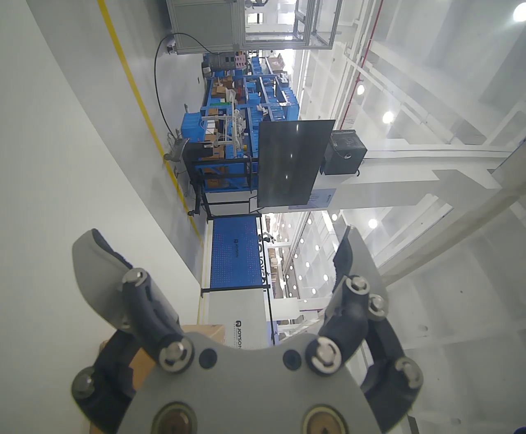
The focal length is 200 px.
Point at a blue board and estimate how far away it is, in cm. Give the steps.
Location: (236, 266)
Edges: (212, 253), (258, 250)
Size in the image = √((258 - 212)² + (253 - 250)²) = 46 px
Physical size ≈ 85.7 cm
Depth = focal length · physical size / size in the image = 200 · 85.7 / 46 = 372.6 cm
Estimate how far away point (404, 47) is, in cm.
365.6
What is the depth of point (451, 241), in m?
3.942
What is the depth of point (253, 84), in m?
4.432
